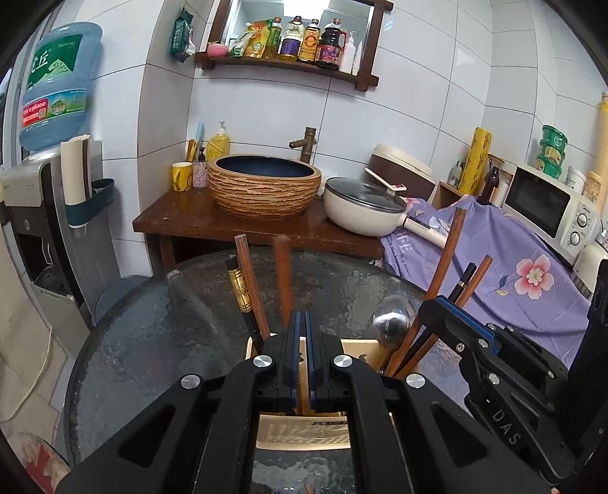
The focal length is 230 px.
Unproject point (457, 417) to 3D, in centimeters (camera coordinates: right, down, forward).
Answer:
(4.5, 4.7, 4.4)

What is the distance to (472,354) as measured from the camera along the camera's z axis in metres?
0.09

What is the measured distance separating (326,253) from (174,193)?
62.8 centimetres

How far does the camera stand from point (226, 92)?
774 mm

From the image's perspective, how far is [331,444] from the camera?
203 millimetres

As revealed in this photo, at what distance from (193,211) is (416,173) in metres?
0.82

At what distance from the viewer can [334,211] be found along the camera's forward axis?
2.329ft

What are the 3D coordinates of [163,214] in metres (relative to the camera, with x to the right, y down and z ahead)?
(-0.442, -0.132, 0.635)

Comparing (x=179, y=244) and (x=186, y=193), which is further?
(x=186, y=193)

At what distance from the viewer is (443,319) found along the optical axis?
0.12 meters

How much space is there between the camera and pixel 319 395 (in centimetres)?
6.5

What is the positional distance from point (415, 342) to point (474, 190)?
110.6 cm

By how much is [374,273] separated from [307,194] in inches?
11.98

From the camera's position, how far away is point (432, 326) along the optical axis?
0.406 feet

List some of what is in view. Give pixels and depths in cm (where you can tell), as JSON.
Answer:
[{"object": "blurred wooden chopstick", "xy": [283, 281]}, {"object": "beige utensil caddy", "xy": [304, 433], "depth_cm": 15.0}, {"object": "white pot", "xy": [365, 209], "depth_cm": 64.3}, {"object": "microwave", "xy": [547, 212]}, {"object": "round glass table", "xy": [152, 342]}, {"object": "wooden stand", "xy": [213, 216], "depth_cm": 67.5}]

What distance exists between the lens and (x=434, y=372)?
0.33m

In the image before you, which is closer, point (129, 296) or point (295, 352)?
point (295, 352)
